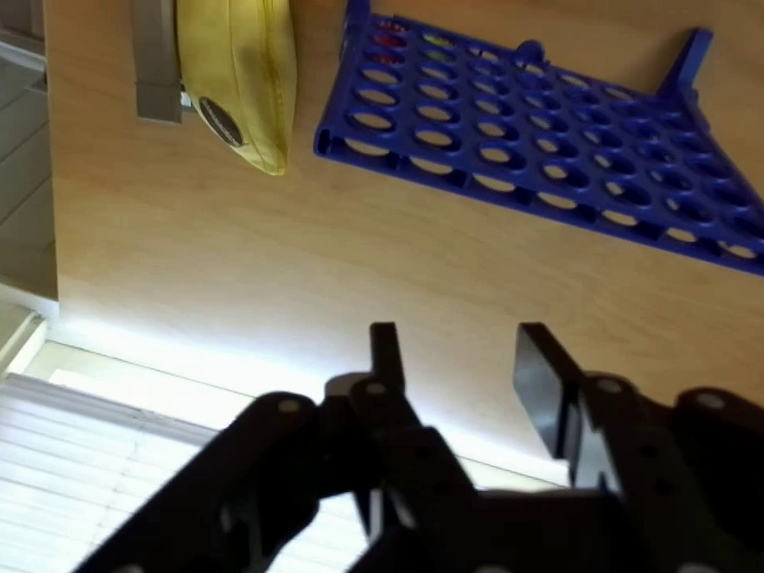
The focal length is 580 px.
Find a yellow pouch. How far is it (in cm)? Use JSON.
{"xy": [235, 33], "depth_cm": 46.2}
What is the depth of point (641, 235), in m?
0.30
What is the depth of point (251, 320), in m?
0.73
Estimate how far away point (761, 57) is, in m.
0.46
